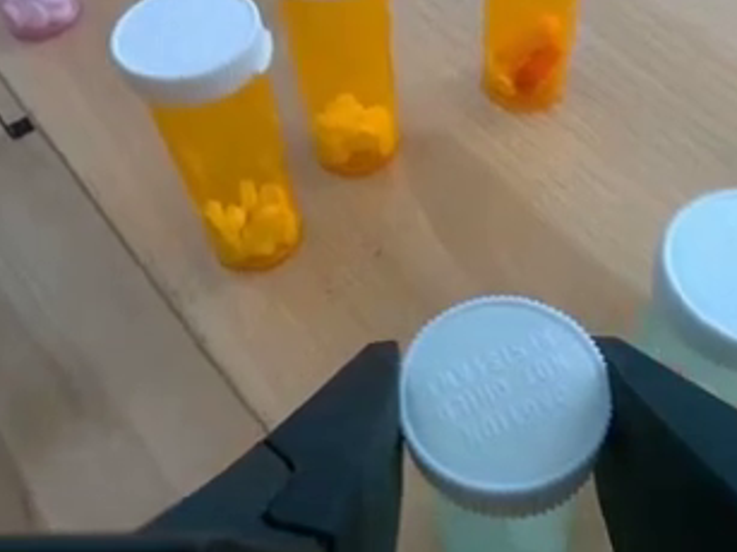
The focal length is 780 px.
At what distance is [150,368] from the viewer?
1.116ft

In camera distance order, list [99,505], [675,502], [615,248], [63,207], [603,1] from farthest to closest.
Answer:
[63,207] → [99,505] → [603,1] → [615,248] → [675,502]

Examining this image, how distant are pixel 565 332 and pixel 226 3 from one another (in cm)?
8.7

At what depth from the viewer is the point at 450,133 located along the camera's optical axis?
20.2cm

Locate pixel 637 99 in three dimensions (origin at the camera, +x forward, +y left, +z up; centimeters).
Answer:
(20.5, -7.4, 4.8)

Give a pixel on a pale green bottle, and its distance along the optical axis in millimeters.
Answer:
(498, 440), 93 millimeters

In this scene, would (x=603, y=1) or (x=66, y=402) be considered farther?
(x=66, y=402)

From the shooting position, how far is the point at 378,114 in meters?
0.18

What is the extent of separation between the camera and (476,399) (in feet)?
0.31

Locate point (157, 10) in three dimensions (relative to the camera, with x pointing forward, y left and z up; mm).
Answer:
(140, 38, 48)

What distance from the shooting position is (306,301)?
0.578 feet

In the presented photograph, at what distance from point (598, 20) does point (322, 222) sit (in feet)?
0.35

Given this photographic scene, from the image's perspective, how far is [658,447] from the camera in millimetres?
77

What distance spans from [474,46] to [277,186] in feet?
0.28

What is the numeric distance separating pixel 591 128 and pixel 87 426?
237 mm

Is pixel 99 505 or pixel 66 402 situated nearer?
pixel 99 505

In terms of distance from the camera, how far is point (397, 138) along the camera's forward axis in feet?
0.64

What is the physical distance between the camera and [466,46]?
0.22 meters
